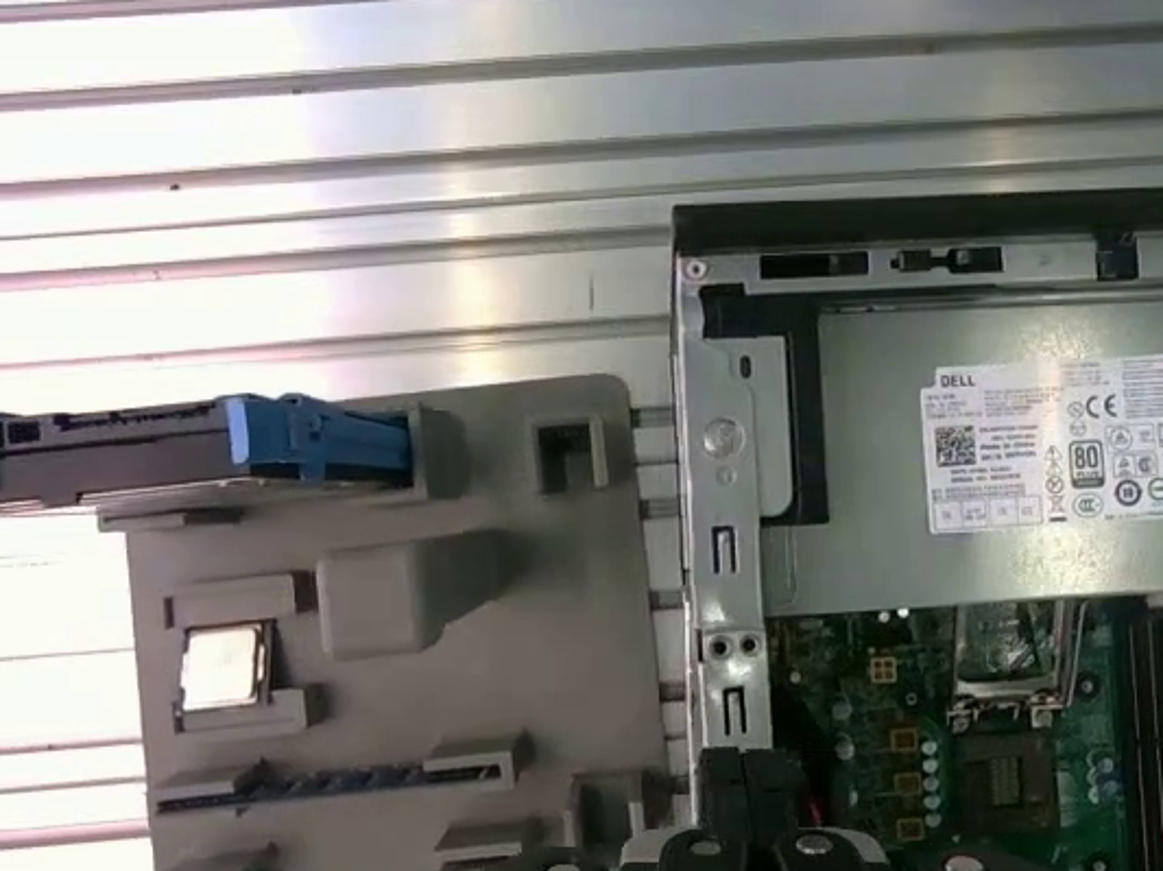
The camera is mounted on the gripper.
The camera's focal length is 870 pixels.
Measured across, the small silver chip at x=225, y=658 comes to 3 centimeters.
